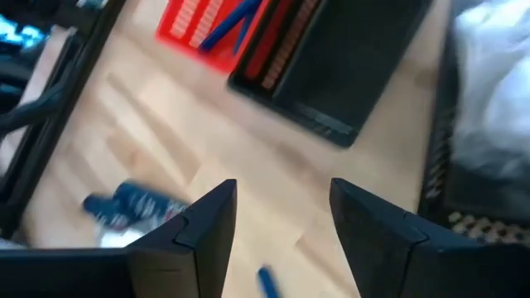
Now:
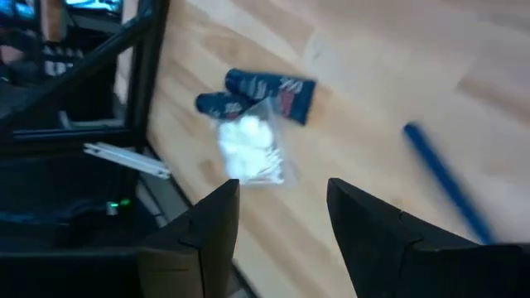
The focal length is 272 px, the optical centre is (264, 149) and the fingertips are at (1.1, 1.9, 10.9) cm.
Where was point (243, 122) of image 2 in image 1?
[127, 235]
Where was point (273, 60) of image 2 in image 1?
[166, 179]
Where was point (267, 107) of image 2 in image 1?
[152, 226]
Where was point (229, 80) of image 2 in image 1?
[121, 191]
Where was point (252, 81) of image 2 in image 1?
[142, 198]
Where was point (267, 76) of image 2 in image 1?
[156, 196]
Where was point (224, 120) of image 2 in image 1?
[109, 229]
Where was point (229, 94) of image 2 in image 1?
[119, 204]
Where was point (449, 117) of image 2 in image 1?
[289, 269]
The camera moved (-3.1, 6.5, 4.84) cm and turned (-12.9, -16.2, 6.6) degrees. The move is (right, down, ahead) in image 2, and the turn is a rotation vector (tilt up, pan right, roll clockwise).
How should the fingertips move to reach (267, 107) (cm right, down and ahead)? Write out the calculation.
In image 1: (152, 226)
Lens distortion: small
Corrected for the turn = (152, 226) rotated by (12.9, 16.2, -6.6) degrees = (242, 167)
Parallax in y = 167 - 107 = 60 px
Pixels from centre = 167 - 149 = 18 px
Depth = (focal length · move down - pixels from centre · move ahead) / parallax = (272 · 6.5 - 18 · 4.84) / 60 = (1768 - 87.12) / 60 = 1680.88 / 60 = 28.0 cm
Right of the camera = (x - centre x) · depth / focal length = (267 - 264) · 28.0 / 272 = 0.3 cm
Down from the camera = (y - centre y) · depth / focal length = (107 - 149) · 28.0 / 272 = -4.3 cm
Offset = (right, down, depth) - fingertips = (0.3, -4.3, 28.0) - (1.1, 1.9, 10.9) = (-0.8, -6.2, 17.1) cm
Between the fingers? no
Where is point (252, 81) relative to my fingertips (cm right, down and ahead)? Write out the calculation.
In image 1: (142, 198)
Lens distortion: small
Corrected for the turn = (142, 198) rotated by (12.9, 16.2, -6.6) degrees = (230, 143)
Parallax in y = 143 - 81 = 62 px
Pixels from centre = 143 - 149 = -6 px
Depth = (focal length · move down - pixels from centre · move ahead) / parallax = (272 · 6.5 - (-6) · 4.84) / 62 = (1768 - (-29.04)) / 62 = 1797.04 / 62 = 29.0 cm
Right of the camera = (x - centre x) · depth / focal length = (252 - 264) · 29.0 / 272 = -1.3 cm
Down from the camera = (y - centre y) · depth / focal length = (81 - 149) · 29.0 / 272 = -7.2 cm
Offset = (right, down, depth) - fingertips = (-1.3, -7.2, 29.0) - (1.1, 1.9, 10.9) = (-2.4, -9.1, 18.1) cm
Between the fingers? no
